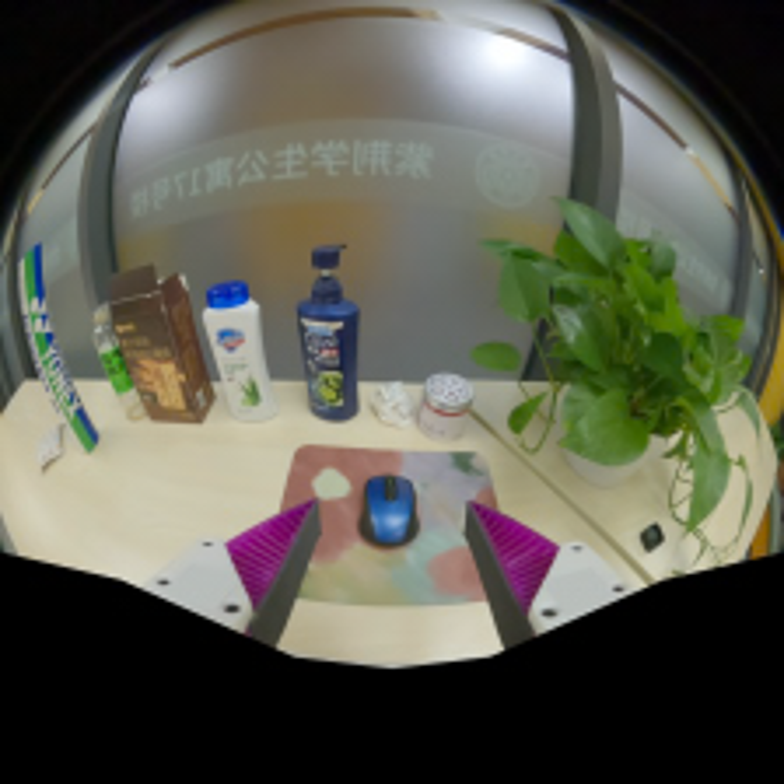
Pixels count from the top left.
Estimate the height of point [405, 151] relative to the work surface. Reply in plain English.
It's 0.381 m up.

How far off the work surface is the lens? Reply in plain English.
It's 0.316 m up.

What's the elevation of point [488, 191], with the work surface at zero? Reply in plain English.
It's 0.331 m up.

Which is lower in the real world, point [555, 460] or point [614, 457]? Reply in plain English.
It's point [555, 460].

